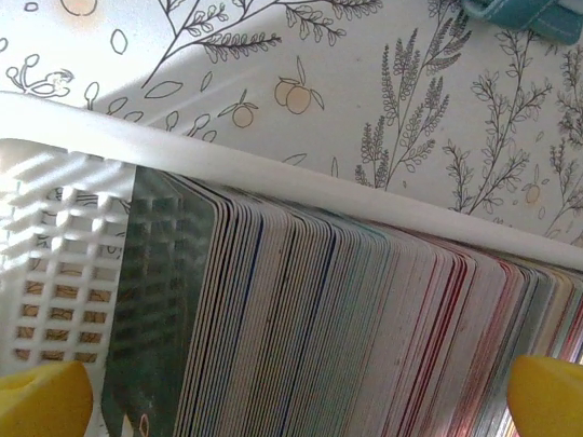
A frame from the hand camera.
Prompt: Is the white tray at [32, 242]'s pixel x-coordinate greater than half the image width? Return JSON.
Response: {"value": "no"}

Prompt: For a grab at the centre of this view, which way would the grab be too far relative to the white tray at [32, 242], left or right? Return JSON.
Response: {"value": "right"}

